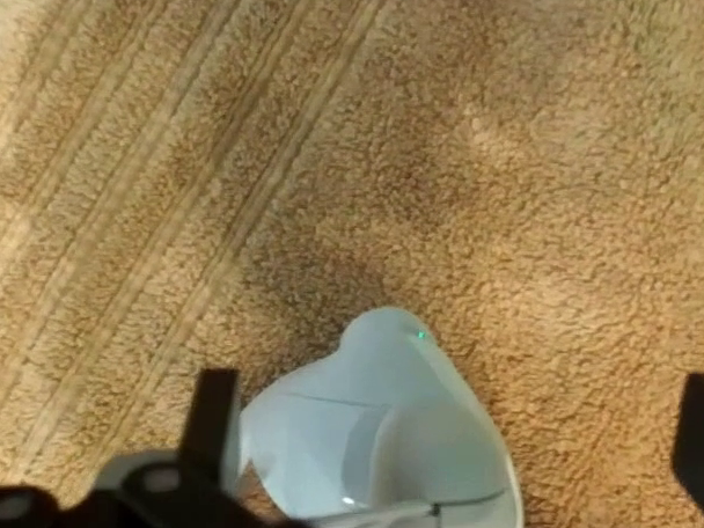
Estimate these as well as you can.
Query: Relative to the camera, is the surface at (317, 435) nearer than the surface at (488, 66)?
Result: yep
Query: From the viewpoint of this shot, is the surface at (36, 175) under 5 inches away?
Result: nope
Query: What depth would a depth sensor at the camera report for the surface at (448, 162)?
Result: It's 10.6 inches away.
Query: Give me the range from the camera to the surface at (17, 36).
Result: About 10.1 inches.
